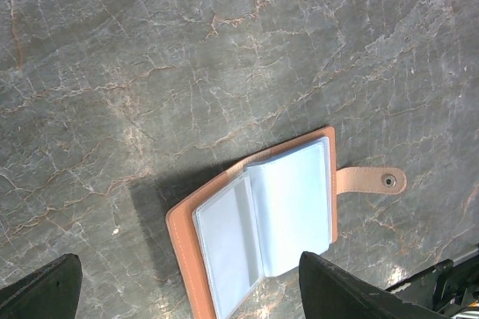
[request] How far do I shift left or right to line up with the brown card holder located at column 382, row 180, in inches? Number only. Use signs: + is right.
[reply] 5.9
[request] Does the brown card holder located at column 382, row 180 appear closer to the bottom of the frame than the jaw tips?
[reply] no
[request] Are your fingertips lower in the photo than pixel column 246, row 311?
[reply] no
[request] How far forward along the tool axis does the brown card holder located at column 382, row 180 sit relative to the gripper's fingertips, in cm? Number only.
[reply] 12.3
